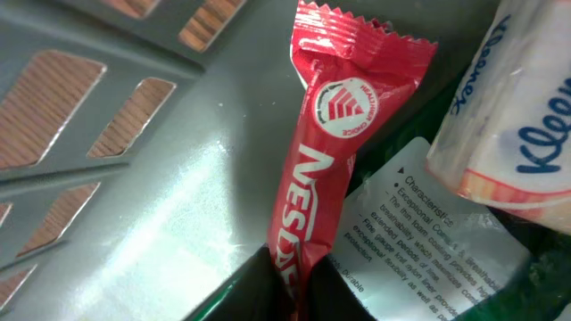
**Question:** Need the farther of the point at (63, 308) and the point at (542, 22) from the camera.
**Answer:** the point at (63, 308)

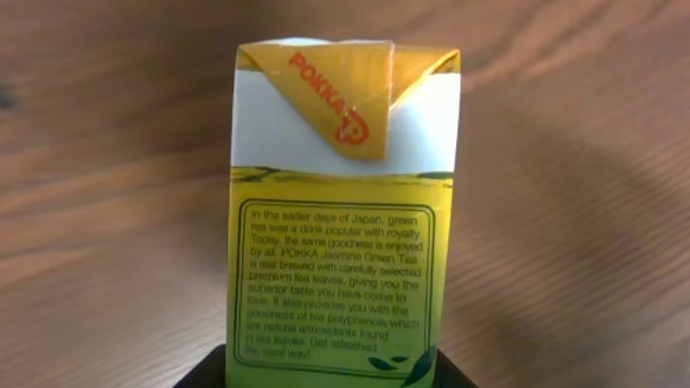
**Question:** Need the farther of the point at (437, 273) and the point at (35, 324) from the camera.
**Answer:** the point at (35, 324)

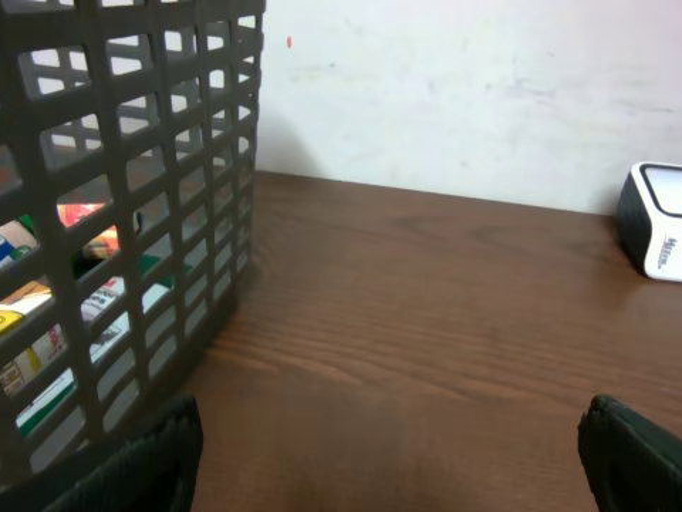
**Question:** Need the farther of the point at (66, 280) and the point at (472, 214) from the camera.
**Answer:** the point at (472, 214)

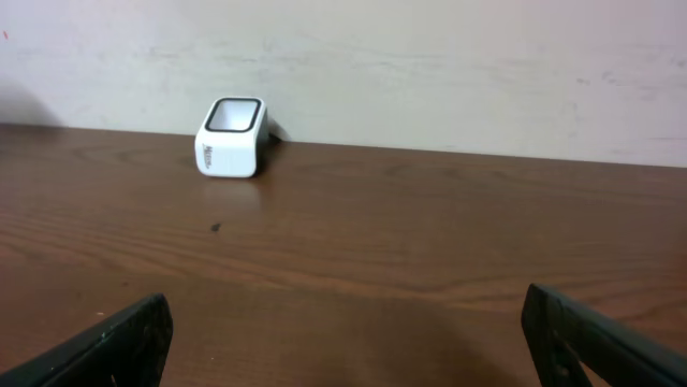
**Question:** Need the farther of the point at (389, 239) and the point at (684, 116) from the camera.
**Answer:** the point at (684, 116)

